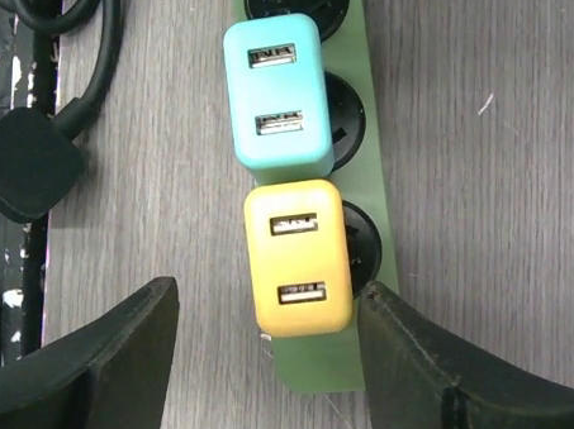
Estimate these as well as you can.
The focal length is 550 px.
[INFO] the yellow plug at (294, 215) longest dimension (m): 0.04
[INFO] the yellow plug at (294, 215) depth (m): 0.14
